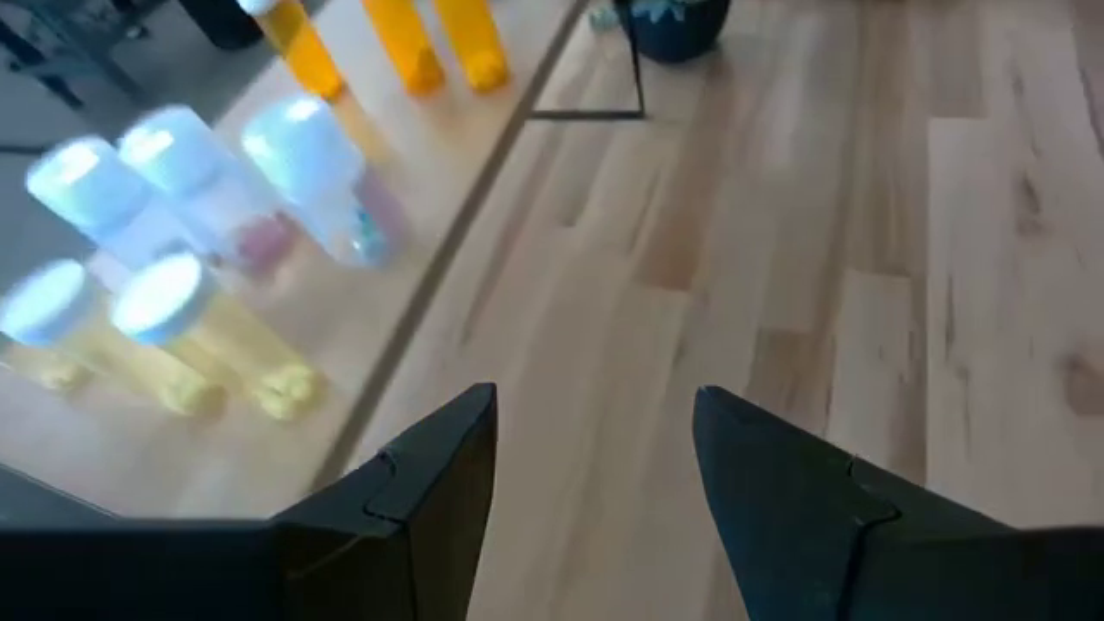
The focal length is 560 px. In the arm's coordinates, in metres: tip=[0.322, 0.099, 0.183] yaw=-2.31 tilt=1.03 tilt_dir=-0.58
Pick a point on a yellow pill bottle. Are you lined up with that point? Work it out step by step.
Yellow pill bottle: pixel (175, 311)
Spot straight below the gripper: (688, 604)
Gap right in the picture ≈ -0.109 m
Gap up in the picture ≈ 0.038 m
Picture right, in the arm's axes = (cos(yaw), sin(yaw)) = (cos(-2.31), sin(-2.31)) = (-0.674, -0.739)
Picture up, in the arm's axes = (-sin(yaw), cos(yaw)) = (0.739, -0.674)
Move = gap right · picture right + gap up · picture up = -0.109 · (-0.674, -0.739) + 0.038 · (0.739, -0.674) = (0.102, 0.055) m
Goal = tip + move = (0.322, 0.099) + (0.102, 0.055) = (0.424, 0.154) m
Distance to move = √(0.102² + 0.055²) = 0.116 m
Lined up (within 0.02 m)? 0.116 ≥ 0.02, so no
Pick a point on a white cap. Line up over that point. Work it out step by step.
White cap: pixel (304, 154)
Spot straight below the gripper: (688, 604)
Gap right in the picture ≈ -0.092 m
Gap up in the picture ≈ 0.101 m
Picture right, in the arm's axes = (cos(yaw), sin(yaw)) = (cos(-2.31), sin(-2.31)) = (-0.674, -0.739)
Picture up, in the arm's axes = (-sin(yaw), cos(yaw)) = (0.739, -0.674)
Move = gap right · picture right + gap up · picture up = -0.092 · (-0.674, -0.739) + 0.101 · (0.739, -0.674) = (0.137, 0.000) m
Goal = tip + move = (0.322, 0.099) + (0.137, 0.000) = (0.459, 0.099) m
Distance to move = √(0.137² + 0.000²) = 0.137 m
Already lined up (within 0.02 m)? 0.137 ≥ 0.02, so no
